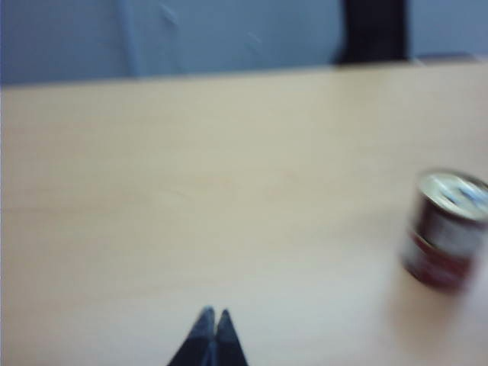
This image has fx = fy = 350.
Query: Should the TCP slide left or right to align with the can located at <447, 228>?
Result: Right.
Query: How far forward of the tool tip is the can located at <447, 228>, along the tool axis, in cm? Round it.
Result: About 14 cm.
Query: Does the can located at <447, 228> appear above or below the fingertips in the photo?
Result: Above.
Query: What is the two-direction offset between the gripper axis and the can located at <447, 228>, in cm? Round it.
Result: Right 15 cm; down 7 cm.
